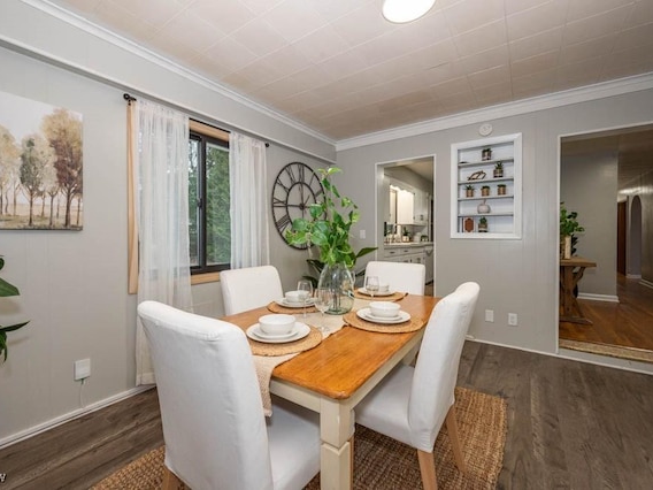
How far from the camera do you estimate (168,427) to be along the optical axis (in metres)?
0.97

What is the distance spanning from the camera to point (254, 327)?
132 centimetres

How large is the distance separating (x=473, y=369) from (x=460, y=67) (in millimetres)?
2481

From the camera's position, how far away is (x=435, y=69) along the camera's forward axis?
2445mm

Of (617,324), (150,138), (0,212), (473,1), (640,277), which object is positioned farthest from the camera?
(640,277)

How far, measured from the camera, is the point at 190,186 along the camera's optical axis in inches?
97.7

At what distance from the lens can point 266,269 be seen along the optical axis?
2.13 m

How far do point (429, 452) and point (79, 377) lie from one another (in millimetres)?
2016

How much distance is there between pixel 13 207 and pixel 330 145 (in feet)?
10.9

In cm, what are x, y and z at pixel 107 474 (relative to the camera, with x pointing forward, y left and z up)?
(138, 105, -110)

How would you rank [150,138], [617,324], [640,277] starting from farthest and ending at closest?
[640,277] → [617,324] → [150,138]

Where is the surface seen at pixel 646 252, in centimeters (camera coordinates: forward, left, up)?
(647, -647, -15)

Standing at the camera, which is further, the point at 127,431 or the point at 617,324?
the point at 617,324

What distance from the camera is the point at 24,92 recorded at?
156cm

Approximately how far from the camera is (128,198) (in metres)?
2.00

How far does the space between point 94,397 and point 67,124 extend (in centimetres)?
171

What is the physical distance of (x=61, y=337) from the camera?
1.71 m

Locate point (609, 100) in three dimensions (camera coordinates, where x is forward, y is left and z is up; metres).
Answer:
(2.74, -2.44, 1.25)

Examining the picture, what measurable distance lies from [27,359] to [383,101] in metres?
3.32

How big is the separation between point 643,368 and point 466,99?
9.05ft

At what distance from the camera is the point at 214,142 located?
268cm

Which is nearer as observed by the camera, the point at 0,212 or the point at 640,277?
the point at 0,212

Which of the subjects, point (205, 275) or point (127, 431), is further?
point (205, 275)
